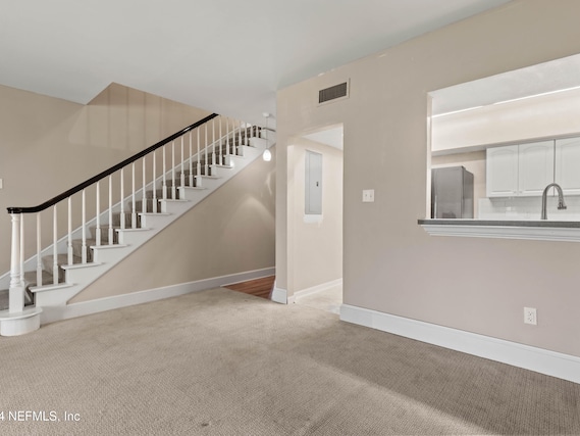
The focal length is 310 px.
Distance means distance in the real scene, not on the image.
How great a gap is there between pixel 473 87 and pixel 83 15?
3175 millimetres

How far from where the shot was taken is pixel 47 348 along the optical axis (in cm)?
253

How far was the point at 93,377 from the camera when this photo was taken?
2069 mm

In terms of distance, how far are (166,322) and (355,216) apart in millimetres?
2218

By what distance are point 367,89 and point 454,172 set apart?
1.22 meters

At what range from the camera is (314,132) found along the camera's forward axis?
357cm

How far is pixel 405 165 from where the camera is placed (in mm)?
2747

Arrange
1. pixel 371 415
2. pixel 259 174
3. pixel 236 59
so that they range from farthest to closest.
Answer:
1. pixel 259 174
2. pixel 236 59
3. pixel 371 415

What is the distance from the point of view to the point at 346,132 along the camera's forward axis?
3173 mm

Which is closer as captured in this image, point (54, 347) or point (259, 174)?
point (54, 347)

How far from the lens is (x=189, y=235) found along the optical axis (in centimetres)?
444

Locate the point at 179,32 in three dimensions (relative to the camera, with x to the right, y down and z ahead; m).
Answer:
(-0.95, -1.61, 2.67)

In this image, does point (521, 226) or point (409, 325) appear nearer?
point (521, 226)

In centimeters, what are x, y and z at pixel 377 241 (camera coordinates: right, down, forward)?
(85, 23, 293)

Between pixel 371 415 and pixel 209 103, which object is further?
pixel 209 103

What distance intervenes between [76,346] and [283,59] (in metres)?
3.23

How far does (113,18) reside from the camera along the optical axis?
2.49 metres

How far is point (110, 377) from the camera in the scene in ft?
6.78

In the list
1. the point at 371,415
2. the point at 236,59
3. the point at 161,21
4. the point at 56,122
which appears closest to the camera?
the point at 371,415

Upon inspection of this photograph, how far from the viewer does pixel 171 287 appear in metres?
4.19

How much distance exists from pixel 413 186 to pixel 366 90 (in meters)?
1.08

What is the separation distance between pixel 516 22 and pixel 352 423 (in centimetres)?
285

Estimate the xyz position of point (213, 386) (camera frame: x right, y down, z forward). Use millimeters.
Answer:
(-484, 1068, 1947)
